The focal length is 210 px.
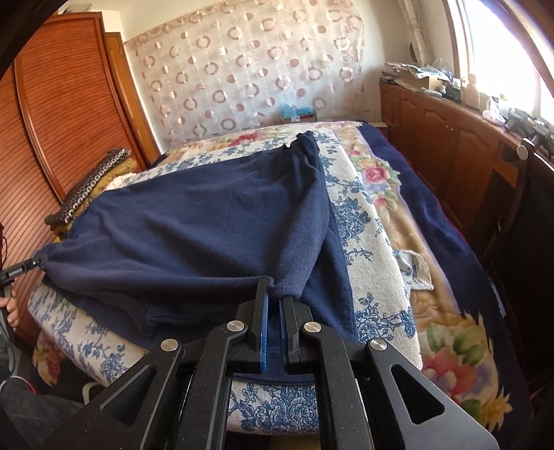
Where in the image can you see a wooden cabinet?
(450, 138)

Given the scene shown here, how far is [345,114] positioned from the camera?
5.876 feet

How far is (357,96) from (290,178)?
203.4 centimetres

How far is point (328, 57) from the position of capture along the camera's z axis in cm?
142.7

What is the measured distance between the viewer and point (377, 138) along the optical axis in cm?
99.5

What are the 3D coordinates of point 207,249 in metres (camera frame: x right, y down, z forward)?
(-0.058, 0.019, 0.189)

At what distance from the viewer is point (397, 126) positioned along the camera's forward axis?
148.1cm

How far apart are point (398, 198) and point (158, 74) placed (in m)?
2.38

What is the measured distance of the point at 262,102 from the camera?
71.56 inches

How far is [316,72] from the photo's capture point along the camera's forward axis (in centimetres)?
155.9

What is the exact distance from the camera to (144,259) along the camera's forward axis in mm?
209

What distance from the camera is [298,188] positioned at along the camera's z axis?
0.22 meters

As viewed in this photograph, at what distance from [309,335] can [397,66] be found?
201.0 cm

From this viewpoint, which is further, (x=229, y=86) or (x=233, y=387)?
(x=229, y=86)

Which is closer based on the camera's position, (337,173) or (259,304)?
(259,304)

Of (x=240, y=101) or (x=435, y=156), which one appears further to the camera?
(x=240, y=101)

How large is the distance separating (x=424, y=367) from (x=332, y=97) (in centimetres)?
210.6

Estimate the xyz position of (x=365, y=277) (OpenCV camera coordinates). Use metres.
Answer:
(0.078, 0.039, 0.160)
